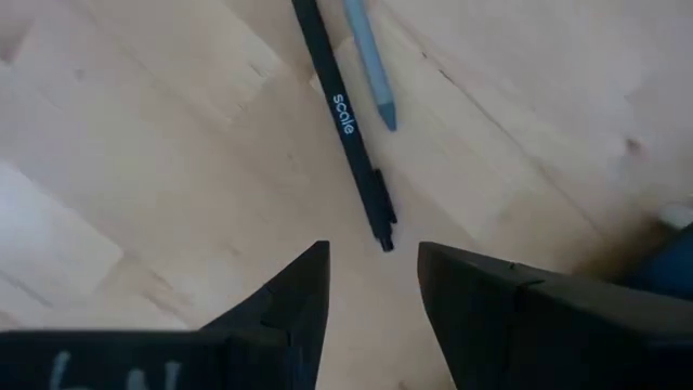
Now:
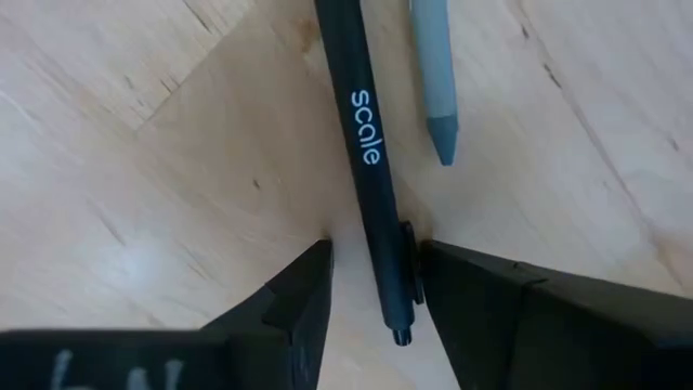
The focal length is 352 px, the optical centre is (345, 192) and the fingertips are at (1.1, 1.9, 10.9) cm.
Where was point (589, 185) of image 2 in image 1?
[488, 139]
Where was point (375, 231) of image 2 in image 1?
[356, 172]
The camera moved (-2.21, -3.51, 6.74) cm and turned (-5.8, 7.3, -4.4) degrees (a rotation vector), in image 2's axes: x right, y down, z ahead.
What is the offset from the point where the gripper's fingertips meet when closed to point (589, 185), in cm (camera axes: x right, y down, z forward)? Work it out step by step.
In image 1: (488, 139)
Lens distortion: small
With the camera's turn undone = (488, 139) rotated by (5.8, -7.3, 4.4) degrees = (445, 114)
Shift in x = 445 − 589 = -144 px
Pixels from centre = 445 − 345 = 100 px
Depth = (focal length × move right − pixels from centre × move ahead) ÷ shift = (352 × (-2.21) − 100 × 6.74) ÷ (-144) = (-777.92 − 674) ÷ (-144) = -1451.92 ÷ (-144) = 10.1 cm
Right of the camera = (x − centre x) × depth ÷ focal length = (589 − 345) × 10.1 ÷ 352 = 7.0 cm
Down from the camera = (y − centre y) × depth ÷ focal length = (185 − 192) × 10.1 ÷ 352 = -0.2 cm
From the fingertips = (right, down, depth) − fingertips = (7.0, -0.2, 10.1) − (1.1, 1.9, 10.9) = (5.9, -2.1, -0.8) cm
Between the fingers? no
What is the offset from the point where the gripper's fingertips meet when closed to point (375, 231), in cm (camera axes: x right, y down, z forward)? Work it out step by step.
In image 1: (356, 172)
Lens distortion: small
With the camera's turn undone = (356, 172) rotated by (5.8, -7.3, 4.4) degrees = (314, 135)
Shift in y = 135 − 231 = -96 px
Pixels from centre = 135 − 192 = -57 px
Depth = (focal length × move down − pixels from centre × move ahead) ÷ shift = (352 × (-3.51) − (-57) × 6.74) ÷ (-96) = (-1235.52 − (-384.18)) ÷ (-96) = -851.34 ÷ (-96) = 8.9 cm
Right of the camera = (x − centre x) × depth ÷ focal length = (375 − 345) × 8.9 ÷ 352 = 0.8 cm
Down from the camera = (y − centre y) × depth ÷ focal length = (231 − 192) × 8.9 ÷ 352 = 1.0 cm
From the fingertips = (right, down, depth) − fingertips = (0.8, 1.0, 8.9) − (1.1, 1.9, 10.9) = (-0.3, -0.9, -2.0) cm
Between the fingers? maybe
